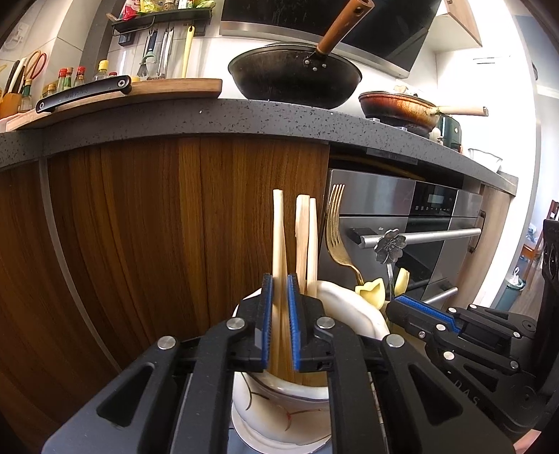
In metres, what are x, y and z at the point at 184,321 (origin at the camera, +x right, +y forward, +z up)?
(-0.176, 0.357, -0.175)

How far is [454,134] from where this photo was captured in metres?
0.775

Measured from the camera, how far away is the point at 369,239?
339 millimetres

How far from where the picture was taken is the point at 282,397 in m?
0.074

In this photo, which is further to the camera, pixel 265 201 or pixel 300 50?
pixel 300 50

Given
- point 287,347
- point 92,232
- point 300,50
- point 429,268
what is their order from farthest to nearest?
point 429,268
point 300,50
point 92,232
point 287,347

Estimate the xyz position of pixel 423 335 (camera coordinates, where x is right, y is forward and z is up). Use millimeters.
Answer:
(94, 108, -70)

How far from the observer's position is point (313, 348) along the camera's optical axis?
6.8cm

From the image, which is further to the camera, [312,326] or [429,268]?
[429,268]

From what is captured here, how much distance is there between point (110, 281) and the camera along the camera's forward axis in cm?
29.2

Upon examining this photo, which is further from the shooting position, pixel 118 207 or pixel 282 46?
pixel 282 46

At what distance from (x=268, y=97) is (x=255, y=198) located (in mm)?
314

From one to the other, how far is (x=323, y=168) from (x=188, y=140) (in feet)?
0.643

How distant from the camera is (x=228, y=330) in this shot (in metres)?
0.074

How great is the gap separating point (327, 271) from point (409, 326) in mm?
277

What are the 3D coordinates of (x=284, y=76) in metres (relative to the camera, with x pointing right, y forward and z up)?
(0.011, 0.399, 0.327)

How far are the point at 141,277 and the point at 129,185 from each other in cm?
15.1

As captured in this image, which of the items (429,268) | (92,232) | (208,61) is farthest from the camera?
(208,61)

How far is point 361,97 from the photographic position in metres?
0.659

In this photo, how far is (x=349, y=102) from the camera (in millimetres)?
825

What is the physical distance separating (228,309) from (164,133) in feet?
0.991

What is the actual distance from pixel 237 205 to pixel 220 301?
0.175 m

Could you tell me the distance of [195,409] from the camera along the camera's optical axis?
0.039 m
